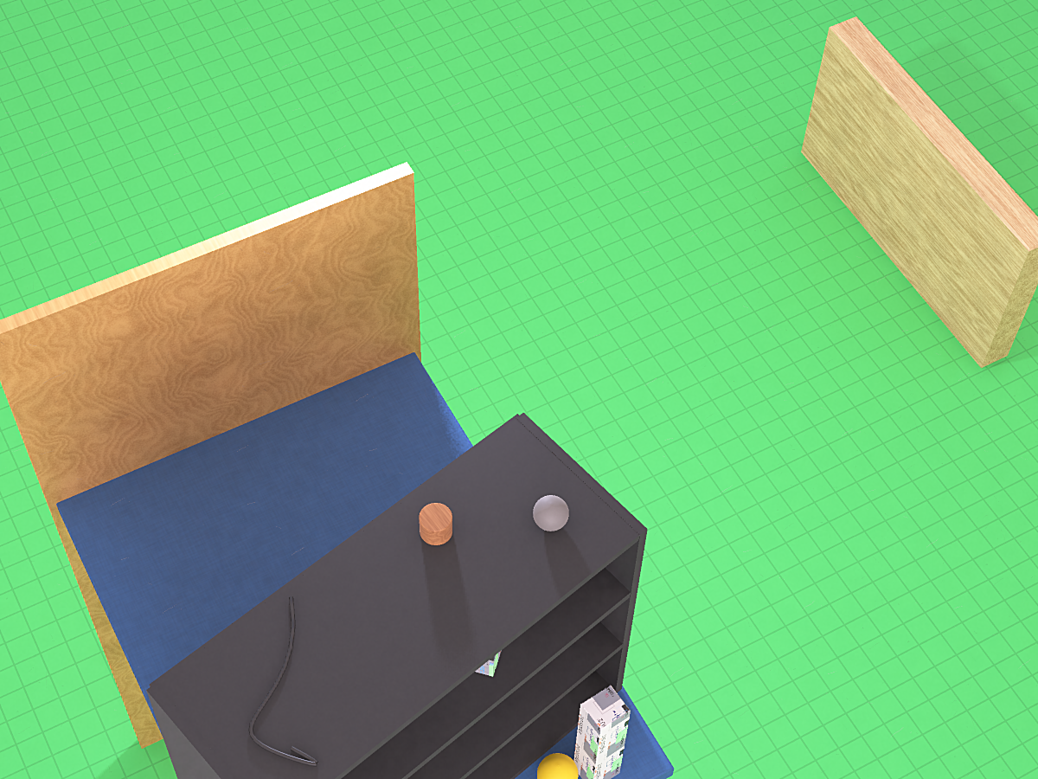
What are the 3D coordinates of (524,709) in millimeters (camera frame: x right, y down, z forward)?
(7, 386, 2159)

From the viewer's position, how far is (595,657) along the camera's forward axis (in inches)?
86.62

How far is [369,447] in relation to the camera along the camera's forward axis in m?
2.543

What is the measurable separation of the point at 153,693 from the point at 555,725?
616 mm

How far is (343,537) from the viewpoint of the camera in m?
2.460

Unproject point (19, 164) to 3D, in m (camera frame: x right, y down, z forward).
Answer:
(-1.102, -0.497, 3.939)

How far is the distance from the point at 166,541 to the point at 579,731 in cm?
65.3

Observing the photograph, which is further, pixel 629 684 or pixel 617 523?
pixel 629 684

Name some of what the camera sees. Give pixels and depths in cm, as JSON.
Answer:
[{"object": "cylinder", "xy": [435, 524], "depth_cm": 195.3}]

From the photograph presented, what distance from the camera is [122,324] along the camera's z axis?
2.258m

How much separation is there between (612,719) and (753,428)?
155.2 centimetres

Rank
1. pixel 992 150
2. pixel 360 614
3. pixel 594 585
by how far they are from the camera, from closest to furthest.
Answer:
pixel 360 614
pixel 594 585
pixel 992 150

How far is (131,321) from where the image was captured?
2263 millimetres

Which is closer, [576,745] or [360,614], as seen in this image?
[360,614]

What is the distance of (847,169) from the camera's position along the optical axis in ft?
12.629

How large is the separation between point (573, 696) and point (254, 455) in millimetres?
580

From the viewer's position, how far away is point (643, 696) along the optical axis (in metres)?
3.251

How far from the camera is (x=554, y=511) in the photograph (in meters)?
1.959
